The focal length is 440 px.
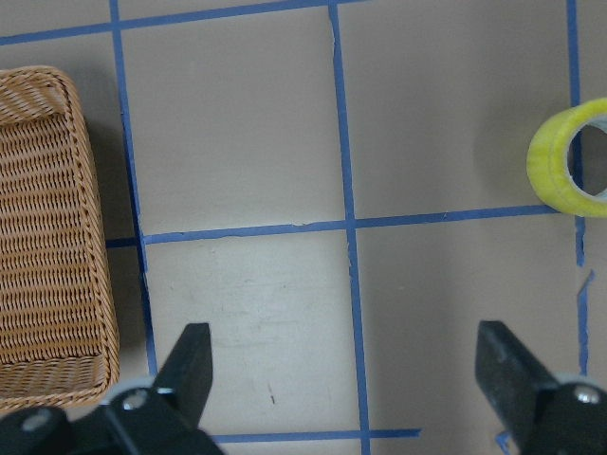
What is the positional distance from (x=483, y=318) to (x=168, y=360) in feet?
1.405

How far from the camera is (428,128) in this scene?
1.529 feet

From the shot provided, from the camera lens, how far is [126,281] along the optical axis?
19.93 inches

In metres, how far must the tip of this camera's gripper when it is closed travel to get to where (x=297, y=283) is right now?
0.334

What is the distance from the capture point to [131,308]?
1.669 feet

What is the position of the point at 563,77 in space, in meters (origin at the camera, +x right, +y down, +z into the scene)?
(0.258, -0.152, 0.452)

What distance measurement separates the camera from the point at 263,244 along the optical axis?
49.0 centimetres

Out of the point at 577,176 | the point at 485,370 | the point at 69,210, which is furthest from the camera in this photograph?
the point at 69,210

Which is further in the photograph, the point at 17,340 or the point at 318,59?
the point at 17,340

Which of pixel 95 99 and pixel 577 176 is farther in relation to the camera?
pixel 95 99

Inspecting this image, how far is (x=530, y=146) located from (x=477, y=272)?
0.141m

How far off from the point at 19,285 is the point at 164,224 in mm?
181

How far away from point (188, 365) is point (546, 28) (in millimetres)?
490

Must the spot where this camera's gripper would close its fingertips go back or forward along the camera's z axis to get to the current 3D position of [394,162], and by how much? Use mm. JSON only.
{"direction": "forward", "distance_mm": 313}

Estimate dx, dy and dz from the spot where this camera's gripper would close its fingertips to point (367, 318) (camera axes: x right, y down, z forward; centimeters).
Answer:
(5.0, 6.4, 32.9)

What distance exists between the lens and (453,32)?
0.456 metres

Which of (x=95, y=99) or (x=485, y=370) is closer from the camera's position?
(x=485, y=370)

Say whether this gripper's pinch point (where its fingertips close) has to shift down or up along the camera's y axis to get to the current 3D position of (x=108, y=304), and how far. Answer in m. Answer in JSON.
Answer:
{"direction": "down", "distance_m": 0.041}

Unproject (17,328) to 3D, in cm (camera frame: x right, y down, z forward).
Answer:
(-33.7, 11.8, 50.6)

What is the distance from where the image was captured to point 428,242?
0.476 metres

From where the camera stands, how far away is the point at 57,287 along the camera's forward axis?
0.498 meters

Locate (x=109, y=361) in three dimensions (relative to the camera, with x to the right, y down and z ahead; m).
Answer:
(-0.207, 0.139, 0.453)

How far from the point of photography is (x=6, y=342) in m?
0.509

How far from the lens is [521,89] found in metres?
0.456

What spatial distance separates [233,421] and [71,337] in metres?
0.208

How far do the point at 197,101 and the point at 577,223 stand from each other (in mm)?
423

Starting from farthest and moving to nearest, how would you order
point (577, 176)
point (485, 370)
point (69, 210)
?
1. point (69, 210)
2. point (577, 176)
3. point (485, 370)
